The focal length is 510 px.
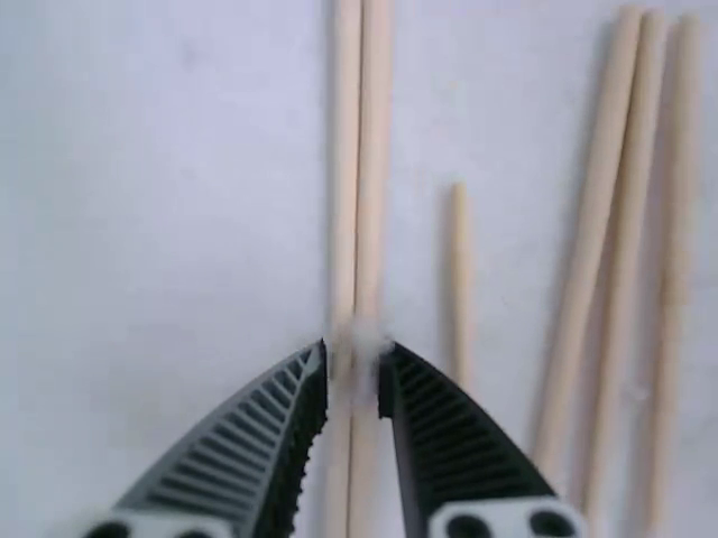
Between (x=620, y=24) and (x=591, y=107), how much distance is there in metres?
0.018

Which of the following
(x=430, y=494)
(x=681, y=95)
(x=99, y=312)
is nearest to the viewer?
(x=430, y=494)

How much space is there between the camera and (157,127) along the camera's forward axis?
12.1 centimetres

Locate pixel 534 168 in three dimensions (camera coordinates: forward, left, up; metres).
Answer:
(0.117, -0.040, 0.023)

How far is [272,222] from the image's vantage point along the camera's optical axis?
0.124 m

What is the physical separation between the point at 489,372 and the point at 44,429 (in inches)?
4.87

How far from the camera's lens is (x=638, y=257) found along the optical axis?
12.0cm

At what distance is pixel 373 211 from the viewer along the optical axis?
12.2cm

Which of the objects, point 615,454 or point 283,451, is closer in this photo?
point 283,451

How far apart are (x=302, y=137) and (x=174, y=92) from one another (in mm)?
32

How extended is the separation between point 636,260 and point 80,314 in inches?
5.52

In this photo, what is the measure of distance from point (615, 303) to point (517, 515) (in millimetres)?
67

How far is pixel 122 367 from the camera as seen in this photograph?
0.136 meters

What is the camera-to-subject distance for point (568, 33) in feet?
0.360

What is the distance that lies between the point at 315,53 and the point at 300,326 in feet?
0.215

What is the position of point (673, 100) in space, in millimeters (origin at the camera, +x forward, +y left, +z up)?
(111, -69, 37)

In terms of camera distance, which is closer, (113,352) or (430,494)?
(430,494)

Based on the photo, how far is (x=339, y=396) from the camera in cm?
13.3

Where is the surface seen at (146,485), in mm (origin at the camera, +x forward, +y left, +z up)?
(85, 36, -36)

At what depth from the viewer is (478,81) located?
4.46 inches

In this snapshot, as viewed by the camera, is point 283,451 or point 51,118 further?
point 51,118

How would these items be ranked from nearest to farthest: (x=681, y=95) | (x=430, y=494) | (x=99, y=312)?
(x=430, y=494) < (x=681, y=95) < (x=99, y=312)

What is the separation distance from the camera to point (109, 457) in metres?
0.143
